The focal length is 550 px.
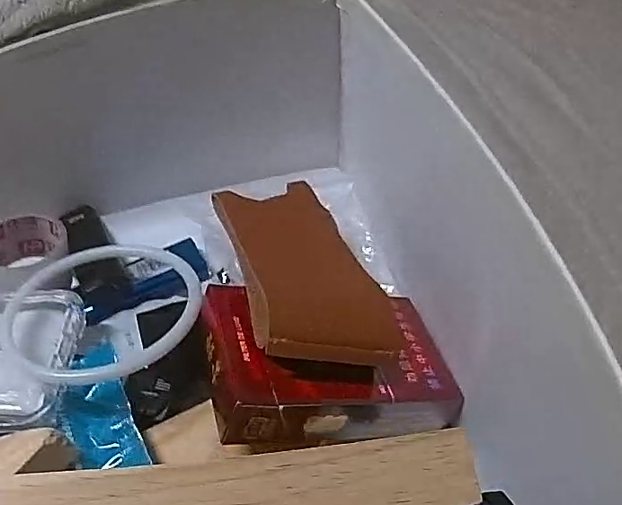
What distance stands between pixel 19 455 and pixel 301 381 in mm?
96

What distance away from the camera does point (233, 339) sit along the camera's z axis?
18.1 centimetres

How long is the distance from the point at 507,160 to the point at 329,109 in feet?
0.431

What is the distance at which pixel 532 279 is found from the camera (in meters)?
0.136

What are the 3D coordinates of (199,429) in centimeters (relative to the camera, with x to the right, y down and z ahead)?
(-3.9, 6.3, 18.7)

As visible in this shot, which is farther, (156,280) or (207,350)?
(156,280)

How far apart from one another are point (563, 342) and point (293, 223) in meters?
0.127

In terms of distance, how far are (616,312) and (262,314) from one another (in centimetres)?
19.7

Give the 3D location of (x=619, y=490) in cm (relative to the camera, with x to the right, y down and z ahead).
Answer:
(7.1, 4.9, 10.2)

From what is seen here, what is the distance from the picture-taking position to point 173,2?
22.0 cm

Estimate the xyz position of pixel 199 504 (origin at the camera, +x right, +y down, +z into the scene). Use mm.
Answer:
(-20, 45, 92)

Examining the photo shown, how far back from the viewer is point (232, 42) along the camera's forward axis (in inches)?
9.45

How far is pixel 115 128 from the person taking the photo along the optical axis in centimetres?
25.4

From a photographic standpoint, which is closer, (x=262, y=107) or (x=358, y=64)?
(x=358, y=64)

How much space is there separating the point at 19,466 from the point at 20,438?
1.2cm

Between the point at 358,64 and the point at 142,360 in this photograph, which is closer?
the point at 142,360

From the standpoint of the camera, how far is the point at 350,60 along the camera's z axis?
0.246m

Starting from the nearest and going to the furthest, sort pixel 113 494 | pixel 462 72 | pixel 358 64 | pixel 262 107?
pixel 113 494
pixel 358 64
pixel 262 107
pixel 462 72

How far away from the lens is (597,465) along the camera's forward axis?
11.2 centimetres

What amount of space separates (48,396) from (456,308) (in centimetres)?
14.8

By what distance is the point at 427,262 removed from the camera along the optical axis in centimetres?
21.1

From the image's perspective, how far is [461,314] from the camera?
0.187 meters

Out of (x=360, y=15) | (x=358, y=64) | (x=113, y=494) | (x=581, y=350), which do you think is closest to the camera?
(x=113, y=494)
